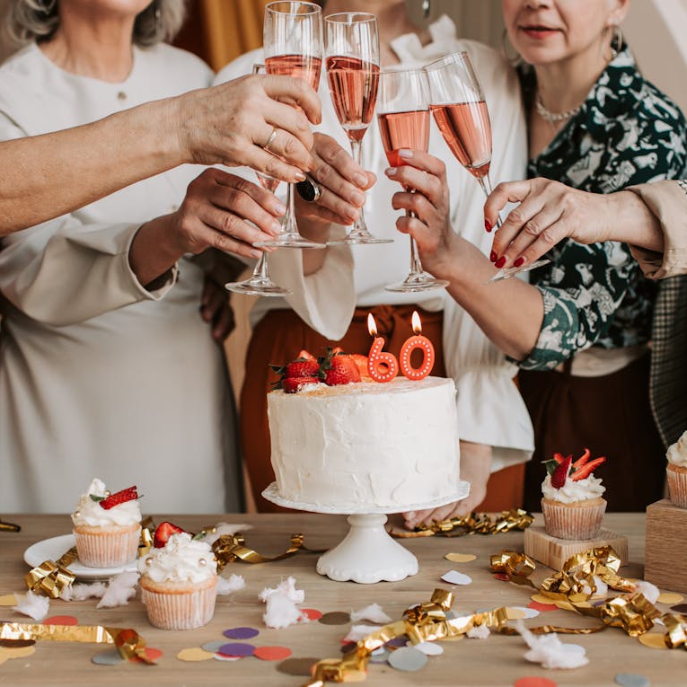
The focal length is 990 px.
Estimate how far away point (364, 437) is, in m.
1.41
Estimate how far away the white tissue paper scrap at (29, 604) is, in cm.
127.2
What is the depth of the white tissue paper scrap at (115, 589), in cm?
133.0
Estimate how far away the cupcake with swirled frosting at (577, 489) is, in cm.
144.9
